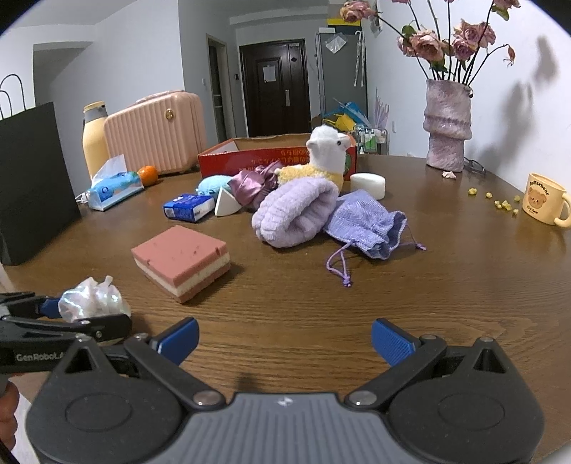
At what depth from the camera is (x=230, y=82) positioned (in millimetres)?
3524

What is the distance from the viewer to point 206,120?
296.2cm

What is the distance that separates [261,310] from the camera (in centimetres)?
22.4

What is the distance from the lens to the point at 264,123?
449.2 centimetres

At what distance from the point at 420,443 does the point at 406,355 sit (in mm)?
61

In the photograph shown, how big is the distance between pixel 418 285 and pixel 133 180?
0.65m

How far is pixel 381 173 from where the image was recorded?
536 mm

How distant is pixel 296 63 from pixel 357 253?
4.88m

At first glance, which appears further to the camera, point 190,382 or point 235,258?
point 235,258

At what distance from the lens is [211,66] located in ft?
9.96

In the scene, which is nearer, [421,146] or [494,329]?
[494,329]

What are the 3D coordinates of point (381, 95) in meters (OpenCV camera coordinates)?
(0.849, -1.448, 1.938)

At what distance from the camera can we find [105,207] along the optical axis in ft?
1.69

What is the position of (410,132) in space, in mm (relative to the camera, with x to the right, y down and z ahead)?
(759, -770, 1372)

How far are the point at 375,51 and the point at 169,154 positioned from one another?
91.90 inches

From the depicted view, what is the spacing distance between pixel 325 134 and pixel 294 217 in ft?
0.51

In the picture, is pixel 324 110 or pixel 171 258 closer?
pixel 171 258

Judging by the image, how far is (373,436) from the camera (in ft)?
0.14

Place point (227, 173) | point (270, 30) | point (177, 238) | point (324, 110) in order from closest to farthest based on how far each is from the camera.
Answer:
point (177, 238) → point (227, 173) → point (324, 110) → point (270, 30)

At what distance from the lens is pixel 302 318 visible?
21.3cm

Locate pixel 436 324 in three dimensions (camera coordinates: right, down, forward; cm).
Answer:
(12.4, 5.5, 18.9)

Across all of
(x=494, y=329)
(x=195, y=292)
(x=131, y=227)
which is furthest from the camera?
(x=131, y=227)

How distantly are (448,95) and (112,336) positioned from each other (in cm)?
74.2
